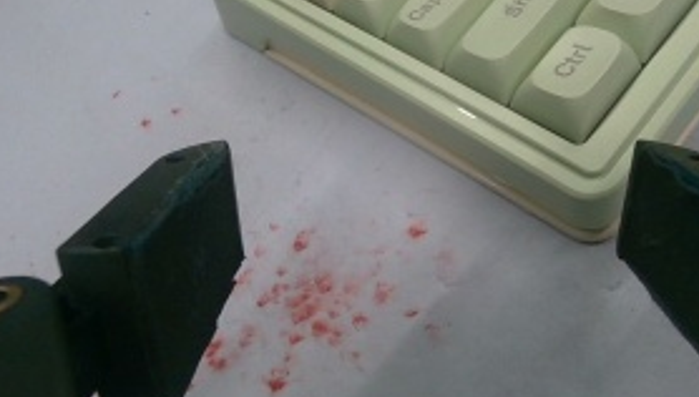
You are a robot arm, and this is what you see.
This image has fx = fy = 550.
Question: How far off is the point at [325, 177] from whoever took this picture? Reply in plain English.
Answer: 6.1 inches from the camera.

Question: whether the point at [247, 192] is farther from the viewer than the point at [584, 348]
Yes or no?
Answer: yes

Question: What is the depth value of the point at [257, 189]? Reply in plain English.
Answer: Roughly 6.4 inches from the viewpoint.

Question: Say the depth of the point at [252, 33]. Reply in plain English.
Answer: Roughly 7.1 inches.

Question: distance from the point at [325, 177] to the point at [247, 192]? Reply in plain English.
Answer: 1.0 inches

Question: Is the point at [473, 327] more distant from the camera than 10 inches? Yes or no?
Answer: no

